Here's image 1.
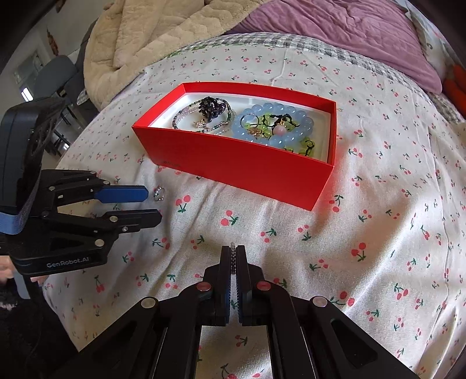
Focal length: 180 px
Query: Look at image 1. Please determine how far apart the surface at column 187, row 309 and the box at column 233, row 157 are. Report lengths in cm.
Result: They're about 10.2 cm apart.
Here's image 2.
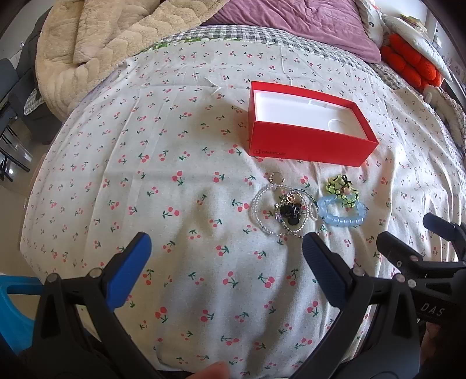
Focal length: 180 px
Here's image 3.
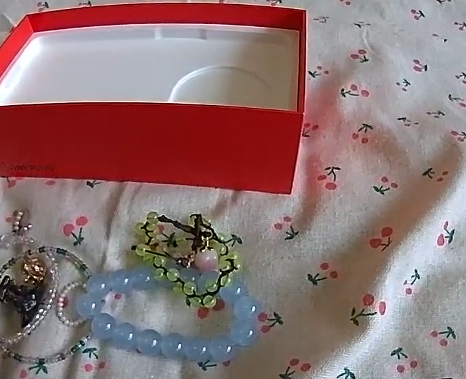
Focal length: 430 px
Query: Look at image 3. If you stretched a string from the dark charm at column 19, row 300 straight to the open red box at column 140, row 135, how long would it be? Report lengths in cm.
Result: That's roughly 10.0 cm.
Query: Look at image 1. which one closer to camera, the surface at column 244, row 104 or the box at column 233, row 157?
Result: The box at column 233, row 157 is the nearer one.
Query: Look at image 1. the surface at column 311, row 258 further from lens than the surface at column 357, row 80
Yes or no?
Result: no
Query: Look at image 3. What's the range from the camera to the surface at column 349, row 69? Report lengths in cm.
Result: About 27.5 cm.
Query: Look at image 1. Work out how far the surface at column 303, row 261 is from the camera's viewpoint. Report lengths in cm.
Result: Estimated at 12.2 cm.
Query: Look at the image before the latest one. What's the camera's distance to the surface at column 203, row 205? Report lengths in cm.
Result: Depth: 18.9 cm.
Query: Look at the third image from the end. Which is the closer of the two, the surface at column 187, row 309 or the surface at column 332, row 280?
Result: The nearer one is the surface at column 187, row 309.
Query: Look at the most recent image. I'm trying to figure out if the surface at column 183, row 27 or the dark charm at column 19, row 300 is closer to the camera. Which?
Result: The dark charm at column 19, row 300 sits closer.
